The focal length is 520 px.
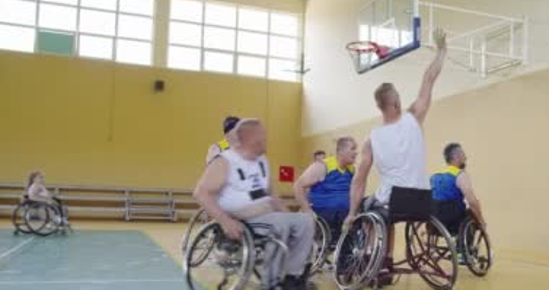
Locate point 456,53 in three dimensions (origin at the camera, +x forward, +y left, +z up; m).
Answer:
(6.34, -2.26, 1.14)

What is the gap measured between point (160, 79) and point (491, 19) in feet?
23.8

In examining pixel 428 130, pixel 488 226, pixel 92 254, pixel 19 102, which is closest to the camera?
pixel 92 254

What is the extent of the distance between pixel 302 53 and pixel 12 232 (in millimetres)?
7182

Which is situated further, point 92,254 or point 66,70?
point 66,70

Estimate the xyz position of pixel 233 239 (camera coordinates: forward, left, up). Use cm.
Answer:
(234, 18, -43)

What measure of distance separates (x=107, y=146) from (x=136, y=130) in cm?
65

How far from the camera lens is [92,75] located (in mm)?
10947

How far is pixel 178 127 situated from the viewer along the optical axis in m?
11.3

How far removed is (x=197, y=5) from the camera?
11742mm

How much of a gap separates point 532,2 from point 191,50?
7.76 m

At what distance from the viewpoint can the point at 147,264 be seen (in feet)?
13.4

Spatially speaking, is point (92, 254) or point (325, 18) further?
point (325, 18)

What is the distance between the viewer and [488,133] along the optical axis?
577 centimetres

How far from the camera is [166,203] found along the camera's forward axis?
10837mm

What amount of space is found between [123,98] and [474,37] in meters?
7.43

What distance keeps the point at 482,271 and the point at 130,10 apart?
381 inches

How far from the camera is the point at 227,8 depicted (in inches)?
470

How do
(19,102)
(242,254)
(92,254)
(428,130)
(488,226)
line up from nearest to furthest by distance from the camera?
(242,254), (92,254), (488,226), (428,130), (19,102)

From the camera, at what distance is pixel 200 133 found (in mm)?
11359

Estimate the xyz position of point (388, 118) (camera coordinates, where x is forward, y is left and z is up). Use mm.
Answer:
(2822, -626, 144)

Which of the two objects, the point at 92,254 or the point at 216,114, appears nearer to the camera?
the point at 92,254

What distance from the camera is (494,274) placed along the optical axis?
3.85 meters
